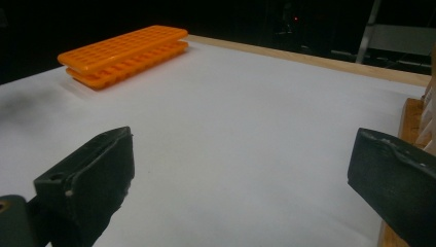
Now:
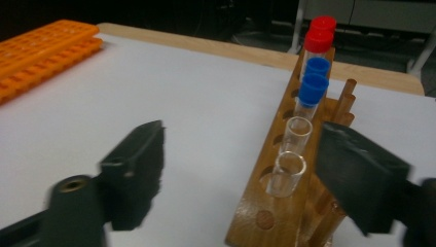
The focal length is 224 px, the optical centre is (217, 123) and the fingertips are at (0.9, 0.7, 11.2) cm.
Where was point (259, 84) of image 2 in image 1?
[359, 92]
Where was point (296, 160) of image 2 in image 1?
out of view
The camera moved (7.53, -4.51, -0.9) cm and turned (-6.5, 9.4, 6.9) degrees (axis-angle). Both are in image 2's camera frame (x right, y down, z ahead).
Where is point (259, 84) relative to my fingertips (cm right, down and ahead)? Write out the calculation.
In image 1: (359, 92)
Lens distortion: small
Corrected for the turn = (359, 92) rotated by (6.5, -9.4, -6.9) degrees = (309, 55)
Parallax in x = 309 - 259 = 50 px
Pixels from centre = 309 - 217 = 92 px
Depth = (focal length · move right - pixels from centre · move ahead) / parallax = (224 · 7.53 - 92 · (-0.9)) / 50 = (1686.72 - (-82.8)) / 50 = 1769.52 / 50 = 35.4 cm
Right of the camera ≈ 6.7 cm
Down from the camera ≈ -6.0 cm
From the fingertips = (right, down, depth) - fingertips = (6.7, -6.0, 35.4) - (0.9, 0.7, 11.2) = (5.8, -6.7, 24.2) cm
Is that point where the fingertips would close? no
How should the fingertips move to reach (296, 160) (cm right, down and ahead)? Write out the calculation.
In image 1: out of view, so can't triangulate
Estimated depth ≈ 12.5 cm
Right of the camera = (x - centre x) · depth / focal length = (296 - 217) · 12.5 / 224 = 4.4 cm
Down from the camera = (y - centre y) · depth / focal length = (160 - 123) · 12.5 / 224 = 2.1 cm
From the fingertips = (right, down, depth) - fingertips = (4.4, 2.1, 12.5) - (0.9, 0.7, 11.2) = (3.5, 1.4, 1.3) cm
Is that point where the fingertips would close? maybe
